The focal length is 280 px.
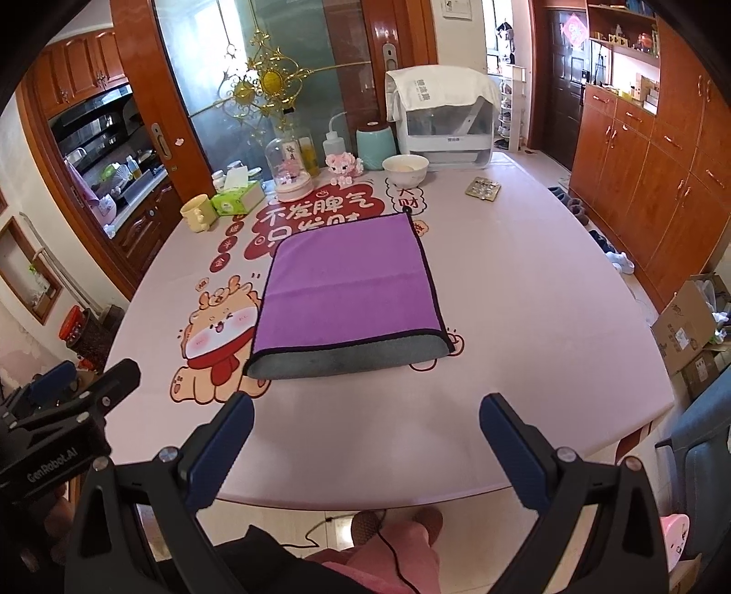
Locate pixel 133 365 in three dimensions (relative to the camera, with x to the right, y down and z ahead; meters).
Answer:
(-0.137, 0.030, 0.120)

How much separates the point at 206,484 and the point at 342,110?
36.21 inches

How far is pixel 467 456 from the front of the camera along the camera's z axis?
283 millimetres

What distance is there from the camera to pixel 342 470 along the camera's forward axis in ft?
0.97

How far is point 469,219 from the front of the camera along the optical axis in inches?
21.25

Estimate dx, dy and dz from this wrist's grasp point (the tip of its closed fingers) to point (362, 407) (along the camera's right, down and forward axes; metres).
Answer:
(-0.007, 0.082, 0.212)

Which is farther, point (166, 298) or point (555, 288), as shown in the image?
point (166, 298)

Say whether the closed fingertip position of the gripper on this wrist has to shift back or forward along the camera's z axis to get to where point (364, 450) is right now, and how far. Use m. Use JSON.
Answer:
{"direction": "forward", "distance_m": 0.178}

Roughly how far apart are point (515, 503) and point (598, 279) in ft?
2.75

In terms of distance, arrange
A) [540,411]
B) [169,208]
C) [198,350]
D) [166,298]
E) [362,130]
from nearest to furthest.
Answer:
1. [540,411]
2. [198,350]
3. [166,298]
4. [362,130]
5. [169,208]

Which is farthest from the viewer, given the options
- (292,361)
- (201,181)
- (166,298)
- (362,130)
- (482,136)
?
(201,181)

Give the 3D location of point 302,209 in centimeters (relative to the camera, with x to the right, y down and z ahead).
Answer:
(-15.9, -26.1, 65.2)

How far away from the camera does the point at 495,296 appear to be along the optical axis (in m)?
0.41

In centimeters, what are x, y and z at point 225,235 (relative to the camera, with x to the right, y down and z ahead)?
(-37.3, -20.9, 65.2)

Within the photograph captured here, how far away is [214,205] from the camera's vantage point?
693mm

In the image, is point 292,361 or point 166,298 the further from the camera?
point 166,298

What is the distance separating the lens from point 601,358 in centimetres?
31.3

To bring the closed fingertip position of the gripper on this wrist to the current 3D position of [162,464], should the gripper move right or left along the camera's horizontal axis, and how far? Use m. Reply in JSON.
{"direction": "left", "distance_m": 0.063}

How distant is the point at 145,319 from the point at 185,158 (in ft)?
1.99

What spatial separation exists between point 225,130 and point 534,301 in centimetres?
99.2

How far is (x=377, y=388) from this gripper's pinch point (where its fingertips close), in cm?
23.3

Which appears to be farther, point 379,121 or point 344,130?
point 344,130

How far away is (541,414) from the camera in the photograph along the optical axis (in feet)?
0.96

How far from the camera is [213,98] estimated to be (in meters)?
0.59

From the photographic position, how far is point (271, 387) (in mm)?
373

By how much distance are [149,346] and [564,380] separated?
0.75 m

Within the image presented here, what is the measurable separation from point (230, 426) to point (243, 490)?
293 mm
